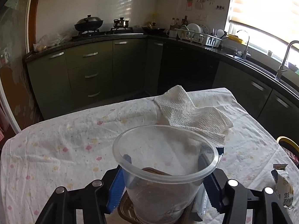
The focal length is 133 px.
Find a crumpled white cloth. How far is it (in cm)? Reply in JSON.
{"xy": [192, 113], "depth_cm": 26.7}
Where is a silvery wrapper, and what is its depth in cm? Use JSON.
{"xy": [200, 202], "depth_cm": 12.2}
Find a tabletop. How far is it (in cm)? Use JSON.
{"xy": [56, 146], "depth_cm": 16.0}
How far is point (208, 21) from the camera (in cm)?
111.0
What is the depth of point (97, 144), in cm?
18.9
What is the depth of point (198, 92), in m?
0.32
